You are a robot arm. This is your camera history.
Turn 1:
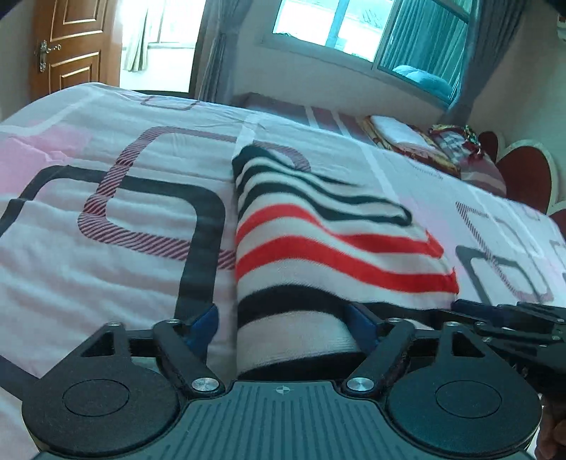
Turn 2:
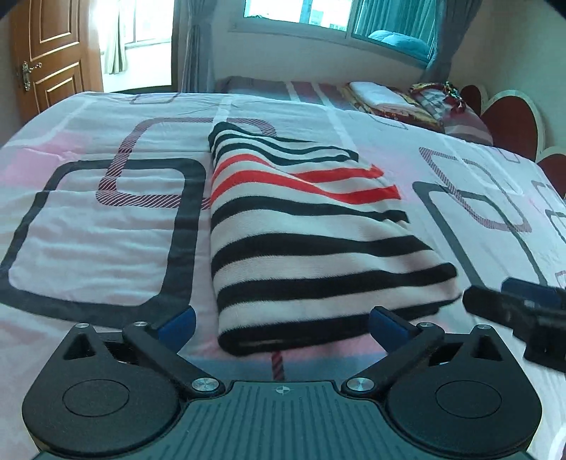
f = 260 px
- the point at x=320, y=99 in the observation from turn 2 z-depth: 5 feet
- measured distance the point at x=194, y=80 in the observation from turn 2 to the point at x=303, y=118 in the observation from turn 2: 5 feet
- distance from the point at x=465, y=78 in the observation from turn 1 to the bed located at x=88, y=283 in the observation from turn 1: 8 feet
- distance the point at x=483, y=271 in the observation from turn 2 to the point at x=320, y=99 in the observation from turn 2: 5 feet
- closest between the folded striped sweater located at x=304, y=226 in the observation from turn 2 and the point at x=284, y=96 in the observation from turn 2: The folded striped sweater located at x=304, y=226 in the observation from turn 2
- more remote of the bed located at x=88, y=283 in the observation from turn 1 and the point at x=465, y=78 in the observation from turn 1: The point at x=465, y=78 in the observation from turn 1
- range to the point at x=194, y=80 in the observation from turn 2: 5 feet
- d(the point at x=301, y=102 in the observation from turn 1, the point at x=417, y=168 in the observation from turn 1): 5 feet
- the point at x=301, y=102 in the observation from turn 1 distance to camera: 5 feet
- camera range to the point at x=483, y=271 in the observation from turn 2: 1 foot
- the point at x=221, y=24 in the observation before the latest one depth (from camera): 4 feet
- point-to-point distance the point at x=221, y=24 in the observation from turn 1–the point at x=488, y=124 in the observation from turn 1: 8 feet
